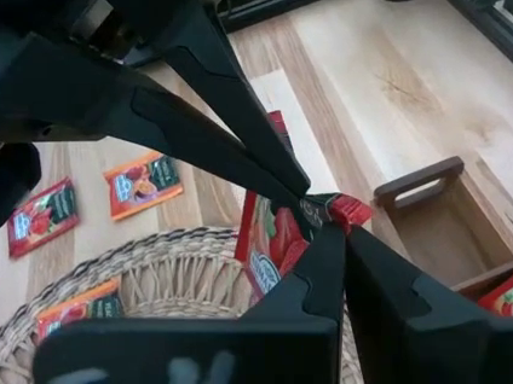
What's the remaining forward stroke to the wooden tray at x=457, y=250? Measure in centimeters. Digits only.
Answer: 17.0
How should I move, left or right, to get my gripper in line with the wooden tray at x=457, y=250?
Answer: right
To aim at the wooden tray at x=457, y=250, must I shift up or down in what my camera sees?
Answer: down
